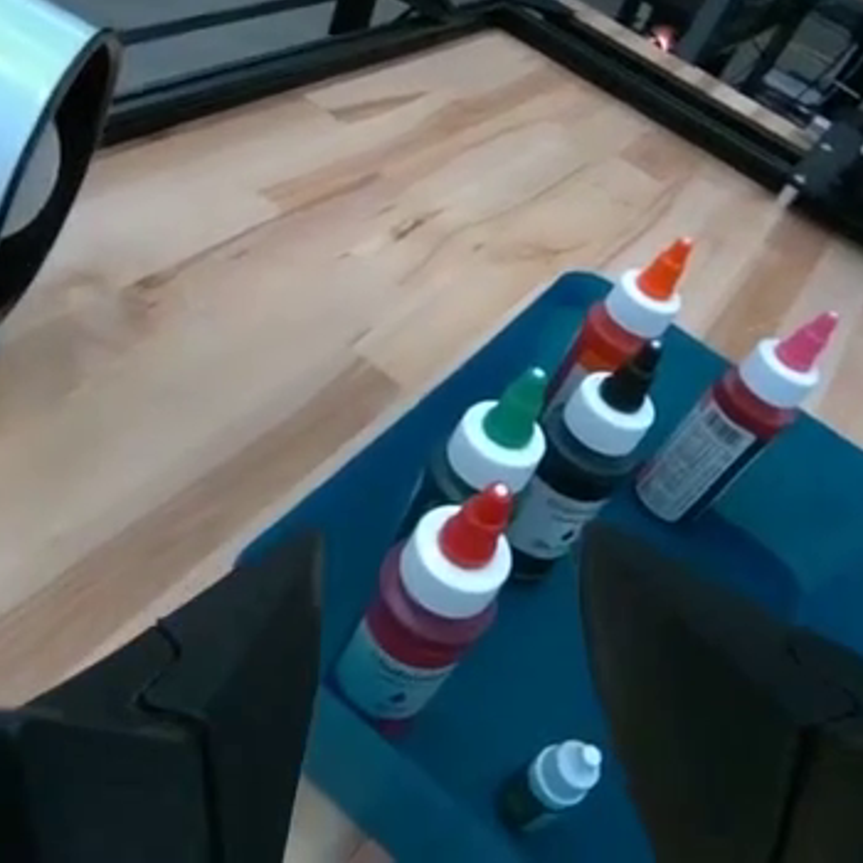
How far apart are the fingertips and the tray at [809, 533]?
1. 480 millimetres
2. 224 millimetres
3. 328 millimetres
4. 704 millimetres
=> 3
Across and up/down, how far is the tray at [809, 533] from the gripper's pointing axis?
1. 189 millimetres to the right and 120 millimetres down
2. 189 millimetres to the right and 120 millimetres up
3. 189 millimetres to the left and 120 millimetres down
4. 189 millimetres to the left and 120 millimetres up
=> 1
